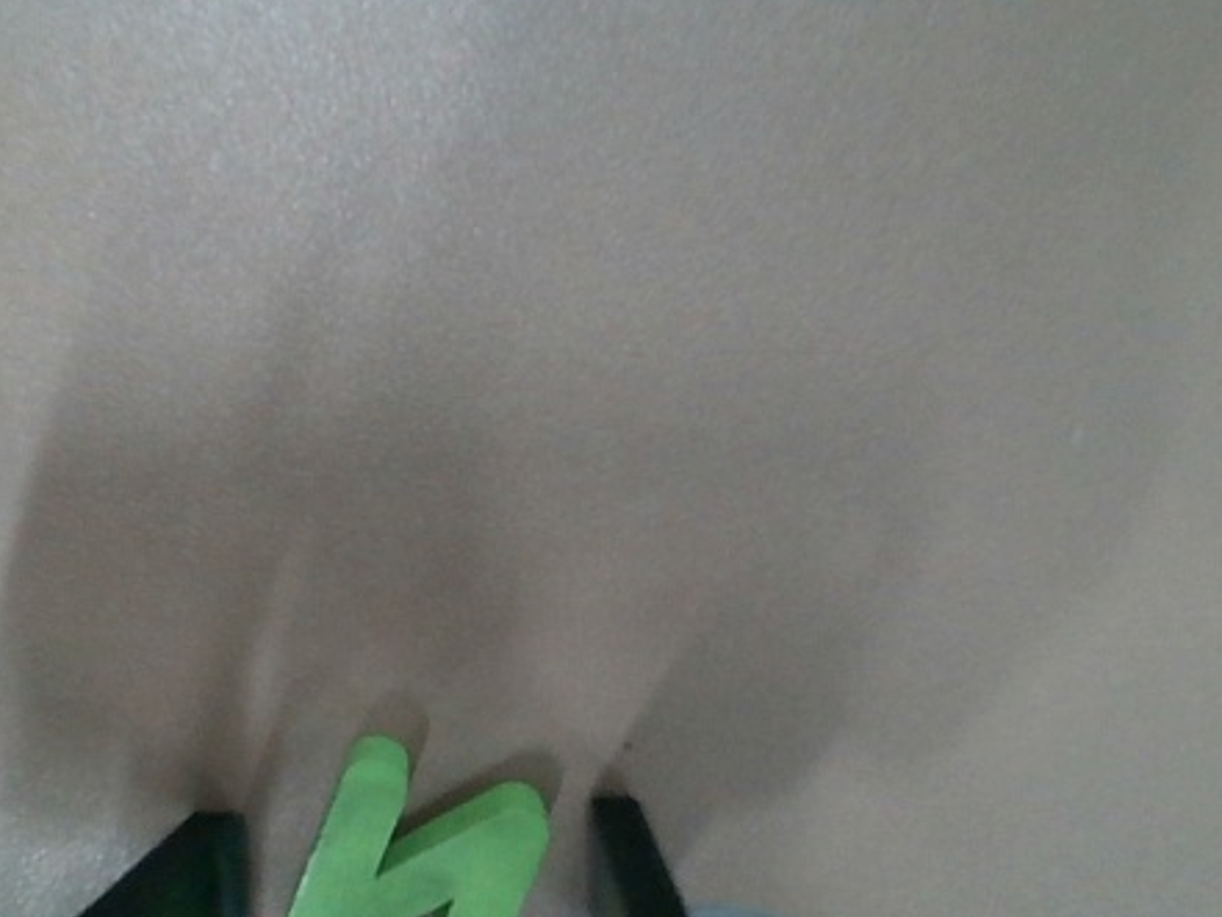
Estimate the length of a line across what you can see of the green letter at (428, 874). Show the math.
Actual size ~ 2.9 cm
Edges: (321, 838), (520, 906)
Size in the image = sqrt((520 - 321)**2 + (906 - 838)**2) = 210 px
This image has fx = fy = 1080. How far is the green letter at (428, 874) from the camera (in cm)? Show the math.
Distance from the camera = focal length * actual size / size in the image = 1080 * 2.9 / 210 = 14.9 cm
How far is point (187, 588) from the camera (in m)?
0.143
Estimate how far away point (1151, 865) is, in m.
0.159
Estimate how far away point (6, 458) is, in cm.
13.9
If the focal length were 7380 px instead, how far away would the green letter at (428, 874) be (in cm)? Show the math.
Distance from the camera = focal length * actual size / size in the image = 7380 * 2.9 / 210 = 101.9 cm
